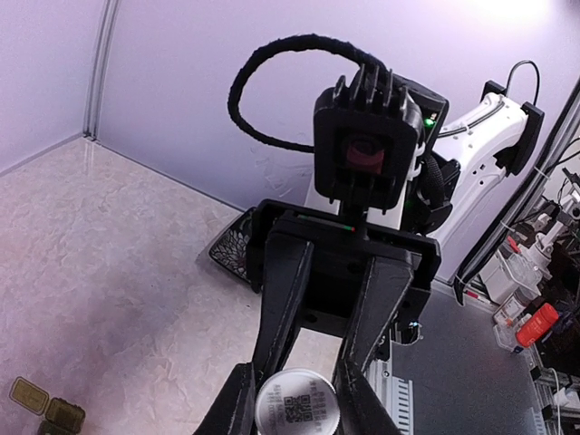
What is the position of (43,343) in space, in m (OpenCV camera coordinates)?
(-0.297, 0.150, 0.284)

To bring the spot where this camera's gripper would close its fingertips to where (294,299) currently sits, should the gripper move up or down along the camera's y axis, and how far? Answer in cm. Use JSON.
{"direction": "up", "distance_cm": 1.8}

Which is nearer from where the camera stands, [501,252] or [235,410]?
[235,410]

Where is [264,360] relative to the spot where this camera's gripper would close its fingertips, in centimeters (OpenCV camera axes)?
(-1.1, 0.2, 1.6)

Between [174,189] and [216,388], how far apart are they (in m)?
0.42

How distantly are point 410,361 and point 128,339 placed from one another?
43.7 cm

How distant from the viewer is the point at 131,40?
1.963 feet

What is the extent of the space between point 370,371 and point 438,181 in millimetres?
342

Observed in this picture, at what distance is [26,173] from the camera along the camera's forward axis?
1.579 ft

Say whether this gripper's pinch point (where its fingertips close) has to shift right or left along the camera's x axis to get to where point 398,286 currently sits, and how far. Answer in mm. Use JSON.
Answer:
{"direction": "right", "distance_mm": 44}

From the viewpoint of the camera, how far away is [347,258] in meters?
0.14

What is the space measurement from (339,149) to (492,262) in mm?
875

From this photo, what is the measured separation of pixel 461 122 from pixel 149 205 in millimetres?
527

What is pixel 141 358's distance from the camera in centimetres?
33.4

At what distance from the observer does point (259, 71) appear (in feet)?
1.93

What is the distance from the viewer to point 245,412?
0.07 metres

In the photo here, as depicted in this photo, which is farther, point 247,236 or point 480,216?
point 480,216

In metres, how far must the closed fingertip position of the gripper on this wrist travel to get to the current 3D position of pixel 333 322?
0.08

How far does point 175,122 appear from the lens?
68.1cm

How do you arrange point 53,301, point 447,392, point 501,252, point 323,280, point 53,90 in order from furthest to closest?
point 501,252
point 53,90
point 447,392
point 53,301
point 323,280

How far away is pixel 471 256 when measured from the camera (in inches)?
26.71

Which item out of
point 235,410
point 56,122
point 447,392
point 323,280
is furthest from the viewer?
point 56,122

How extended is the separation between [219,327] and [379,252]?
1.109ft

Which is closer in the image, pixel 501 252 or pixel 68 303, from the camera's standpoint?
pixel 68 303

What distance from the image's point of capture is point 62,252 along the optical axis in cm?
39.6

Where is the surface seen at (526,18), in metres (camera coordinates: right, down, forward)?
(0.454, -0.386, 0.415)

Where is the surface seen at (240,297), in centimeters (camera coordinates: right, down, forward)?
(-7.7, 12.1, 47.6)
